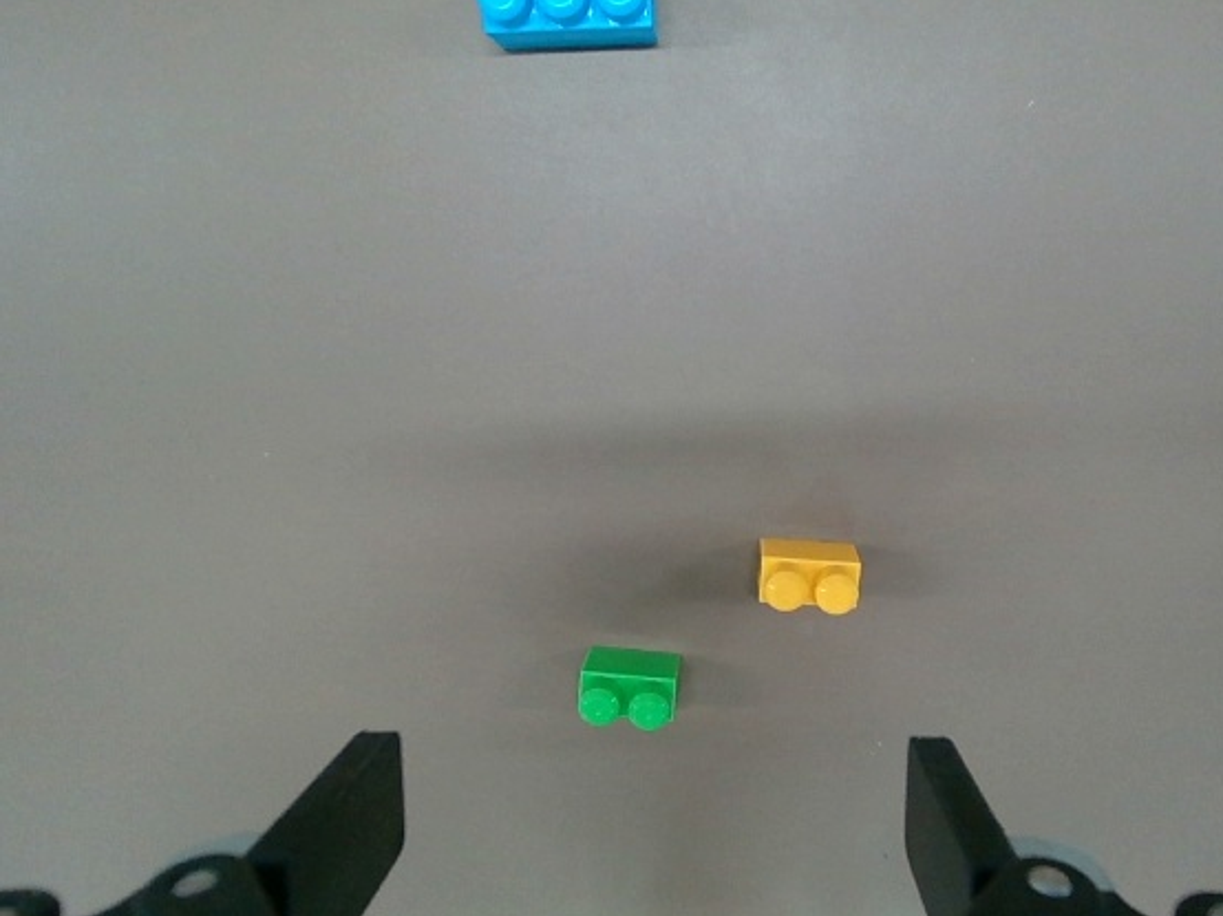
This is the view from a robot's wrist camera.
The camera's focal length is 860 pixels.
**To grasp the green brick, what opening width is needed? (in centimeters) Answer in JSON.**
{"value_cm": 6.3}

**Actual length of the yellow block, please. (in centimeters) Answer in JSON.**
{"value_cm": 6.1}

